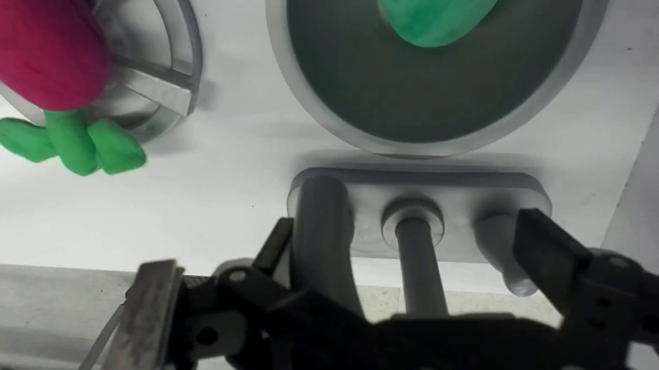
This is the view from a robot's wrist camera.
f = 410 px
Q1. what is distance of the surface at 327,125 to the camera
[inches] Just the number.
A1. 9.5

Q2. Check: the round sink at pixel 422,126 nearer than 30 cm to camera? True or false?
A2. True

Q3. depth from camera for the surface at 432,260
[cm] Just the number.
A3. 21.5

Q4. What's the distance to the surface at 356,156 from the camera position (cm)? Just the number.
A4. 25.3

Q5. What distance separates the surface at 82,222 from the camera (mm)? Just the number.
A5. 306

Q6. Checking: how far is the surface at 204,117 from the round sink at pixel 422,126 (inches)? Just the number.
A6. 5.2

